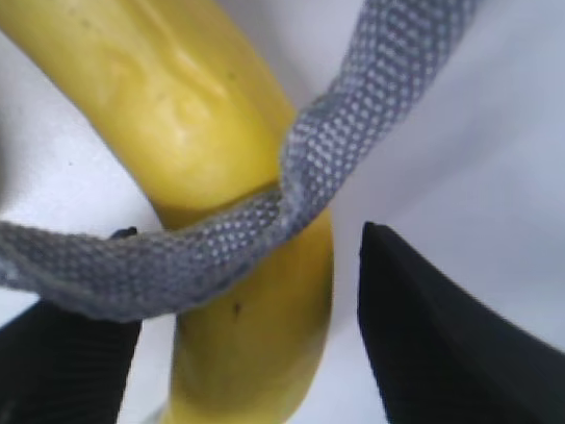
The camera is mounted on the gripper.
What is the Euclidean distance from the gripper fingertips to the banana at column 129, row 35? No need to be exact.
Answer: ~6 cm
